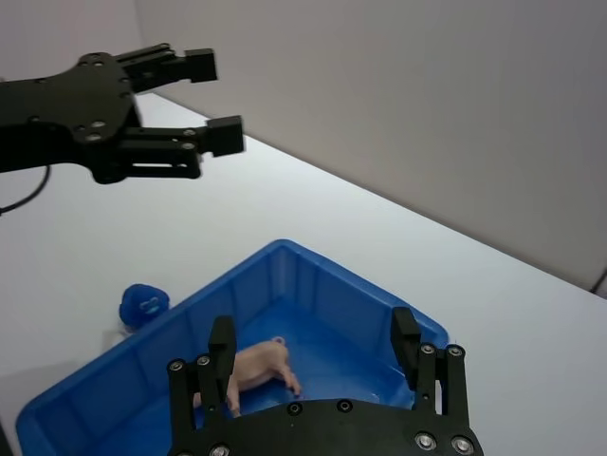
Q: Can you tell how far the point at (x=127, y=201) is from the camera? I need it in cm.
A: 53.7 cm.
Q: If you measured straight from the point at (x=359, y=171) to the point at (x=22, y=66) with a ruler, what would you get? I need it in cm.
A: 69.4 cm.
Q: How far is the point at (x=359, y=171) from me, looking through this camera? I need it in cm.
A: 58.9 cm.
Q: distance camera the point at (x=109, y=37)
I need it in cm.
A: 80.4 cm.
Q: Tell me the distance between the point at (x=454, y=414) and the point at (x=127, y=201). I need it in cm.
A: 52.1 cm.
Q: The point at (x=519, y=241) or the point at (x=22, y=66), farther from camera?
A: The point at (x=22, y=66).
